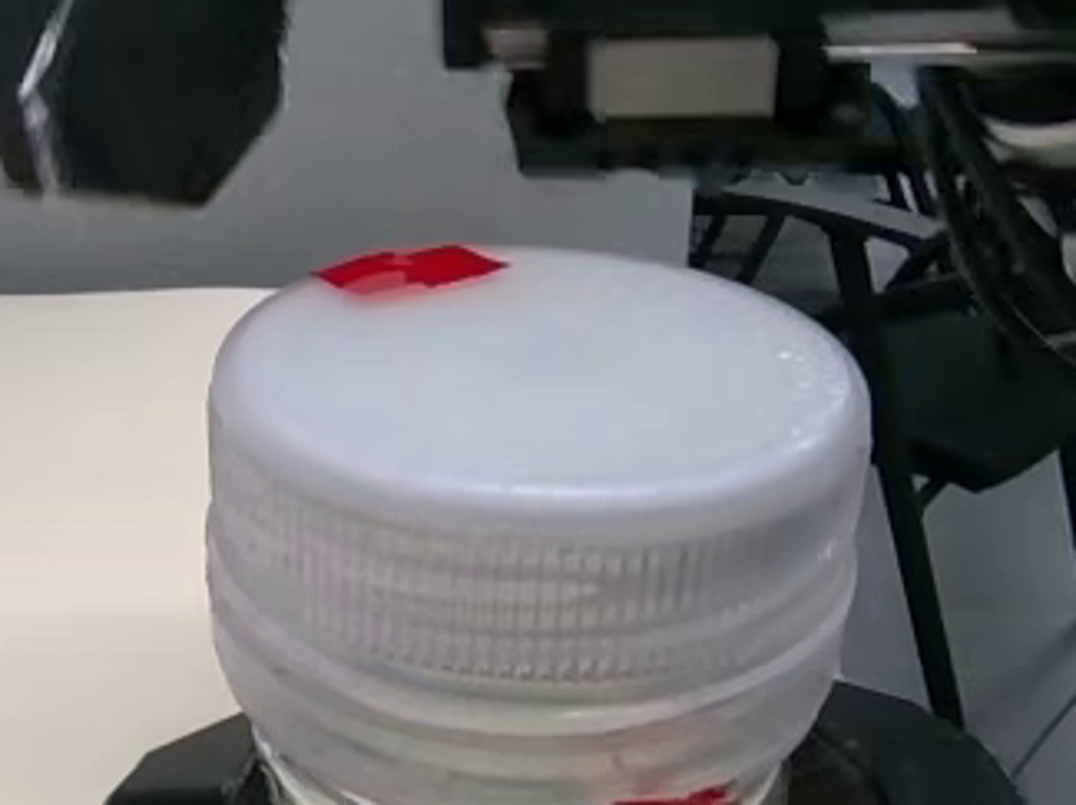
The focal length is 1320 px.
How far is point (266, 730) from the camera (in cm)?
7.3
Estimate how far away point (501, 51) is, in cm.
13.4
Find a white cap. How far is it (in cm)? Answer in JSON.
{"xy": [538, 498], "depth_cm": 5.8}
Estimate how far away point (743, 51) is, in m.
0.13
